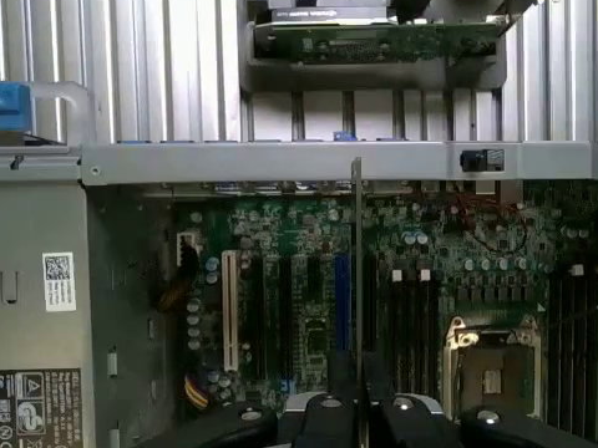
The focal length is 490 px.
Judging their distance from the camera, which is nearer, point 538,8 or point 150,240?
point 150,240

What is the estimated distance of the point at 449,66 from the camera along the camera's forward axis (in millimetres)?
367

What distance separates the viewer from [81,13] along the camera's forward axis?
0.373 metres

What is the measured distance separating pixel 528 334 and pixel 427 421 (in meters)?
0.310

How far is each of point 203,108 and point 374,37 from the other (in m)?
0.140

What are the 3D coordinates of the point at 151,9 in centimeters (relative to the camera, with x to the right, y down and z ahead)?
(-11.2, -16.3, 37.4)

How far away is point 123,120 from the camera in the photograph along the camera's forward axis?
375 millimetres

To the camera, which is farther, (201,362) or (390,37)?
(201,362)

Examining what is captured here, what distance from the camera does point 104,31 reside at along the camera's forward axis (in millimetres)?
373

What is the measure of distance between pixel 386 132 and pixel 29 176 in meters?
0.257

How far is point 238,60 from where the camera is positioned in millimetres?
376

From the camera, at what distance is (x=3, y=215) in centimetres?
21.2

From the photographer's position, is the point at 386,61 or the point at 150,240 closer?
the point at 150,240

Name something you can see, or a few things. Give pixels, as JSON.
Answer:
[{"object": "ram", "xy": [353, 263]}]

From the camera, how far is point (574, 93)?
15.16 inches

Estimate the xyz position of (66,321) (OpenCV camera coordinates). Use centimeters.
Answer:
(-10.1, 4.3, 21.6)

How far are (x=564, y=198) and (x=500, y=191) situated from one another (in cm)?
6.9

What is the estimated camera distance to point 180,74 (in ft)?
1.233
